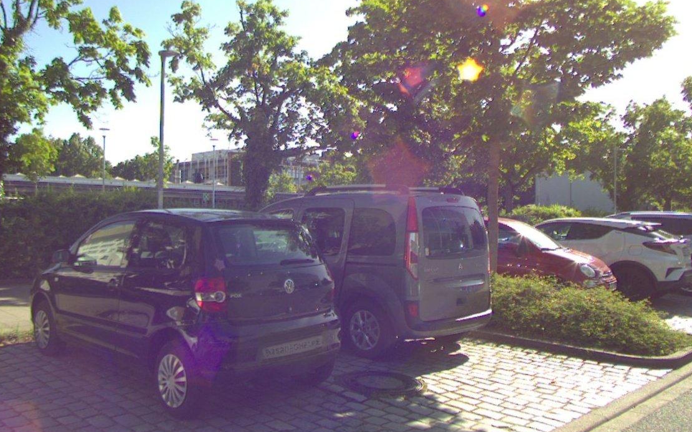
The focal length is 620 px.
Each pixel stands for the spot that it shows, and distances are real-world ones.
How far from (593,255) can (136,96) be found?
893 centimetres

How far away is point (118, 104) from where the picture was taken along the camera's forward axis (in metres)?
14.0

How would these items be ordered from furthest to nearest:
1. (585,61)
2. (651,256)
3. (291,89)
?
(291,89) > (651,256) > (585,61)

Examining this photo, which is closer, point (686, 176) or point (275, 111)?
point (275, 111)

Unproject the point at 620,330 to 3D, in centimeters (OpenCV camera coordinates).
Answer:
(310, 127, 763)

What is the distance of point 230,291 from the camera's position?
4.46 metres

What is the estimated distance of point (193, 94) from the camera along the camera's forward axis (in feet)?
58.0

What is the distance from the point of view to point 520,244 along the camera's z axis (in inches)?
420

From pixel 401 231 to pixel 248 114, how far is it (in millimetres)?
9142

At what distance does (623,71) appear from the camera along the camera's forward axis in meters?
8.94

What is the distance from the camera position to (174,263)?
4.72 meters

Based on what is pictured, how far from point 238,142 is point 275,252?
12395 mm

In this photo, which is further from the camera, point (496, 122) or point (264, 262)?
point (496, 122)

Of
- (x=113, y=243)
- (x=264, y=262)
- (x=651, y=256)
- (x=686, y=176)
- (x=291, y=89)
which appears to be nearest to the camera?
(x=264, y=262)

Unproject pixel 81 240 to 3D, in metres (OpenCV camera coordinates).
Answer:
(-2.59, 0.24, 5.79)

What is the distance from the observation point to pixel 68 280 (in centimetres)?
578

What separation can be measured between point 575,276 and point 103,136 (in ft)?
90.3

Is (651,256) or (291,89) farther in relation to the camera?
(291,89)

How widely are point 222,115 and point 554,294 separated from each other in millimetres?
12103

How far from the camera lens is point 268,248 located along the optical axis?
5.08m

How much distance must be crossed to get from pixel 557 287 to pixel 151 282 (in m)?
5.87

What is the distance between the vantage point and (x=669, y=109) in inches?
1487

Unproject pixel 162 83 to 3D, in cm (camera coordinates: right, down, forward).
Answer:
(-389, -271, 1268)
